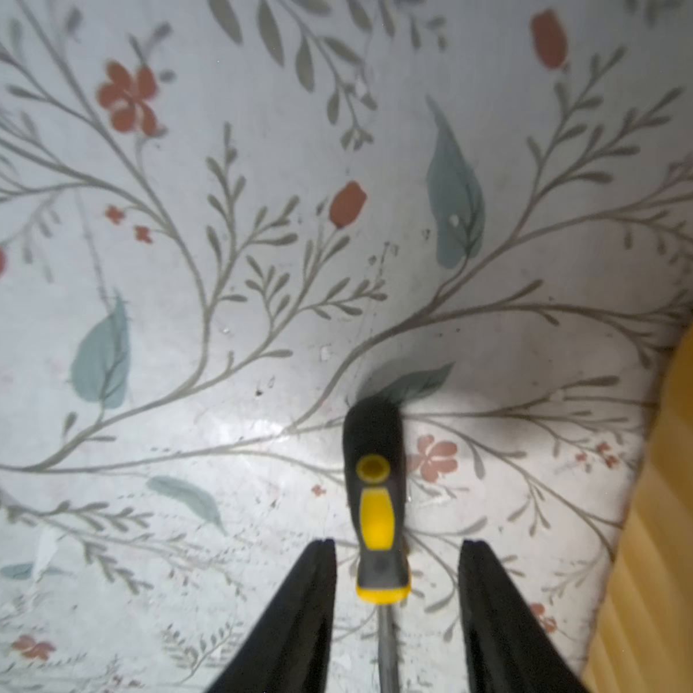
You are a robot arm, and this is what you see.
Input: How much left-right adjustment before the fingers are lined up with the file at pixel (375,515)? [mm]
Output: From here, 8 mm to the left.
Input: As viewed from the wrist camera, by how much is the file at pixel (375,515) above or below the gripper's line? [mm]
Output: That's 5 mm up, gripper frame.
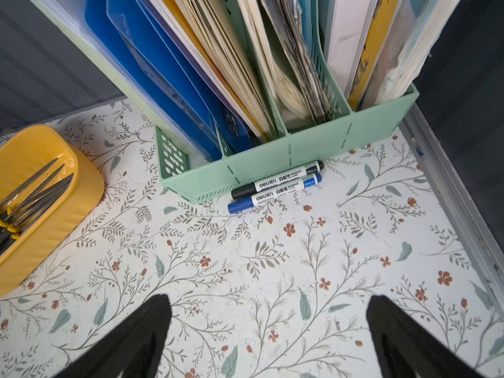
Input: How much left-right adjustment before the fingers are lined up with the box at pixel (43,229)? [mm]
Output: From here, 325 mm to the left.
